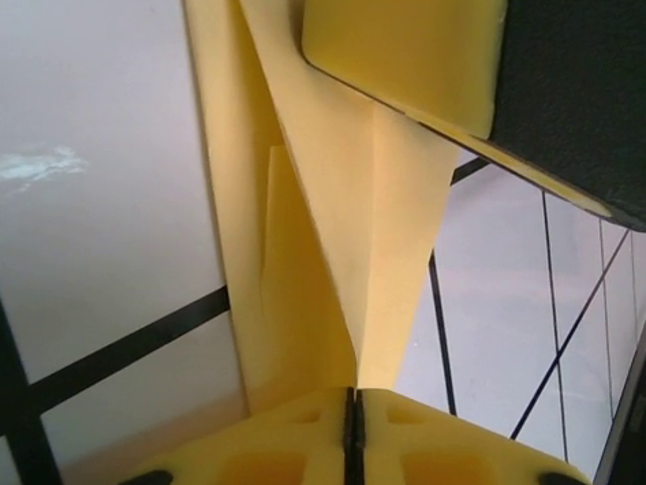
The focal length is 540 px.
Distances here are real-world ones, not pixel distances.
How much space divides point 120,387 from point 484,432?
0.050m

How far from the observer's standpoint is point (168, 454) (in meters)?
0.071

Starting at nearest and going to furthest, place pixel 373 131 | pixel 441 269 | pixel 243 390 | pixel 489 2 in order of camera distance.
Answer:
pixel 489 2 → pixel 243 390 → pixel 373 131 → pixel 441 269

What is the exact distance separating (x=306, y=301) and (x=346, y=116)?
1.48 inches

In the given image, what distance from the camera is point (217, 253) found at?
0.087m

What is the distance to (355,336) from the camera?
4.51 inches

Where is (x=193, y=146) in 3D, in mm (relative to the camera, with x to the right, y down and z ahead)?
(-20, -15, 82)

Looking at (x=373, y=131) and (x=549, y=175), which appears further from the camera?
(x=373, y=131)

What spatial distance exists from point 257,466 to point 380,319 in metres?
0.055

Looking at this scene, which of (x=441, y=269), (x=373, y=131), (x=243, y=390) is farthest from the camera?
(x=441, y=269)

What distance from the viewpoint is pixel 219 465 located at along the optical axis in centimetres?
6.9

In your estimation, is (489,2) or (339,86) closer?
(489,2)

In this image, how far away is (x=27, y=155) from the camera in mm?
64

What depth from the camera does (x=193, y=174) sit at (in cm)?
8.2

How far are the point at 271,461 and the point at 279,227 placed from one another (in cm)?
3.9

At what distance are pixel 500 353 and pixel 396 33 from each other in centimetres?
13.2

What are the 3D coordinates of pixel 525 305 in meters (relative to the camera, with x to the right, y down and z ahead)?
(0.076, 0.024, 0.202)

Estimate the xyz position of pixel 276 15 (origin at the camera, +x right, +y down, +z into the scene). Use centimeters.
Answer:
(-0.8, -4.0, 9.3)

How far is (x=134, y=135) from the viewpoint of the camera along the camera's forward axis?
7.5 centimetres

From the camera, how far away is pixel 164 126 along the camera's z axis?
78 millimetres

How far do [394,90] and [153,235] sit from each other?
0.042 metres

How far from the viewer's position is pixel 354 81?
89mm

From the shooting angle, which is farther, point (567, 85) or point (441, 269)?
point (441, 269)
